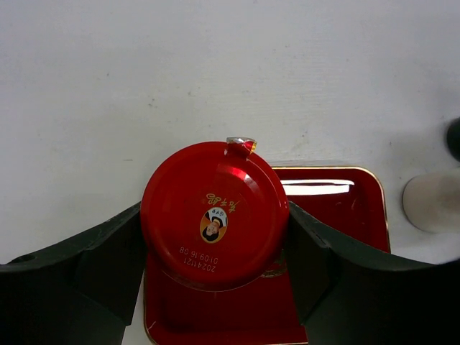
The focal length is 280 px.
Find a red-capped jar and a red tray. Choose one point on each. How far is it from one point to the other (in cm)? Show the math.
Red-capped jar: at (214, 211), depth ~ 12.1 cm
Red tray: at (254, 314), depth ~ 27.3 cm
Difference in the image plane ~ 12.5 cm
Depth difference = 27.3 - 12.1 = 15.2 cm
Total distance = sqrt(difference in the image plane**2 + depth difference**2) = sqrt(12.5**2 + 15.2**2) = 19.7 cm
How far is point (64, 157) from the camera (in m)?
0.288
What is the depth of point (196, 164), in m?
0.123
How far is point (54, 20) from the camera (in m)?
0.314
